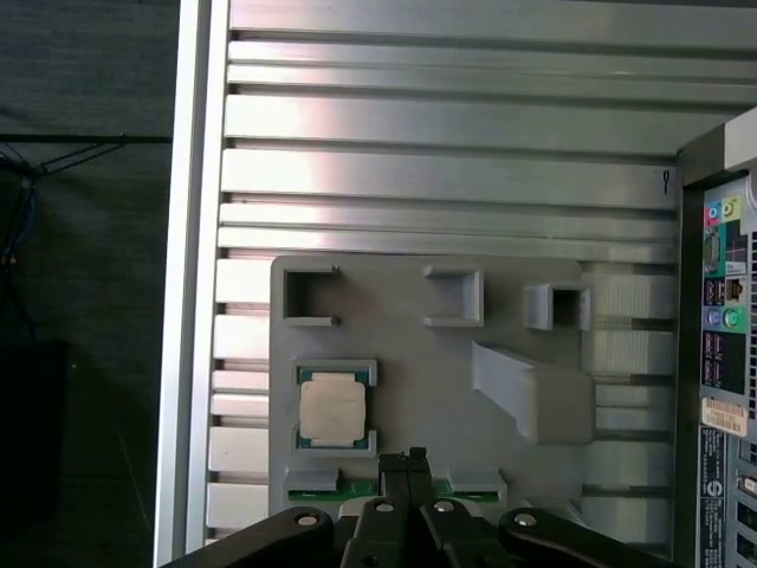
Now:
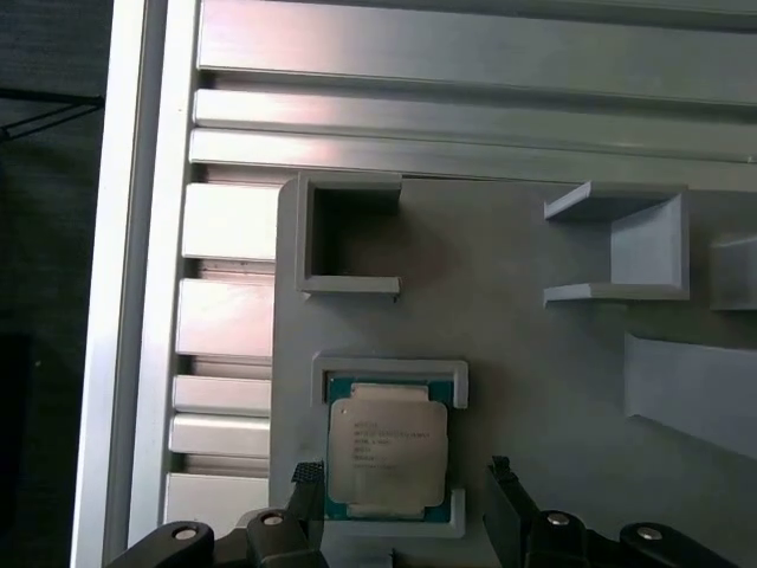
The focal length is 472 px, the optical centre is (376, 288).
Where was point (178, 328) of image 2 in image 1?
[214, 344]
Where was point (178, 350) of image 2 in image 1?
[214, 356]
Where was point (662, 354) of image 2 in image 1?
[481, 354]
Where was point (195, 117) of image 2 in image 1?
[221, 220]
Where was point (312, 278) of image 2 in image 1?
[287, 319]
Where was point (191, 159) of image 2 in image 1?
[219, 244]
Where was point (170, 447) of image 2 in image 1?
[212, 412]
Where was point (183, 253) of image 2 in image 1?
[216, 300]
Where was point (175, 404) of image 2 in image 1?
[214, 387]
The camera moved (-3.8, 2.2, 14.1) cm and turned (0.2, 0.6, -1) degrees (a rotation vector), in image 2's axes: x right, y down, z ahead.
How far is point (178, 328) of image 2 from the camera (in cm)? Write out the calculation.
In image 1: (214, 344)
Lens distortion: small
Corrected for the turn = (214, 344) rotated by (-0.2, -0.6, 1) degrees = (207, 343)
Parallax in x = 207 - 178 = 29 px
Pixels from centre = 207 - 376 = -169 px
Depth = (focal length * move right - pixels from centre * move ahead) / parallax = (472 * (-3.8) - (-169) * 14.1) / 29 = (-1793.6 - (-2382.9)) / 29 = 589.3 / 29 = 20.3 cm
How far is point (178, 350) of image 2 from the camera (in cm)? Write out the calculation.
In image 1: (214, 356)
Lens distortion: small
Corrected for the turn = (214, 356) rotated by (-0.2, -0.6, 1) degrees = (207, 355)
Parallax in x = 207 - 178 = 29 px
Pixels from centre = 207 - 376 = -169 px
Depth = (focal length * move right - pixels from centre * move ahead) / parallax = (472 * (-3.8) - (-169) * 14.1) / 29 = (-1793.6 - (-2382.9)) / 29 = 589.3 / 29 = 20.3 cm
